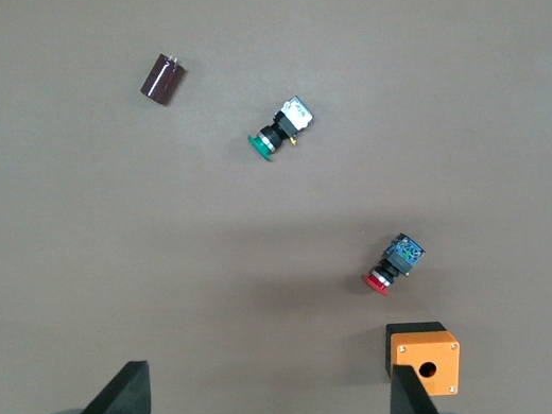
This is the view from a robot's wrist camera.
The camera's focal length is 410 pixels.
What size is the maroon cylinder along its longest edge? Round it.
6 centimetres.

